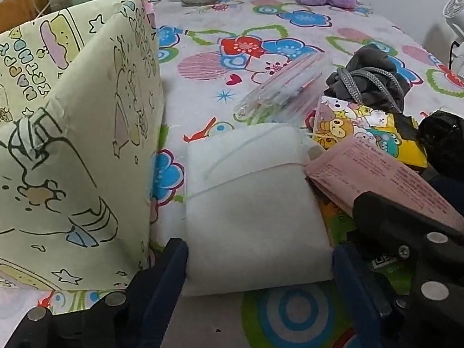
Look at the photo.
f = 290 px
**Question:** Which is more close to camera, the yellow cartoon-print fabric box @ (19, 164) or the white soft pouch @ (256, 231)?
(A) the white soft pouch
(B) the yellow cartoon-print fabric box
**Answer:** B

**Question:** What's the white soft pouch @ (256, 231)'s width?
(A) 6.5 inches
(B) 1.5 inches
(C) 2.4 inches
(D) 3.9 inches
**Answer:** C

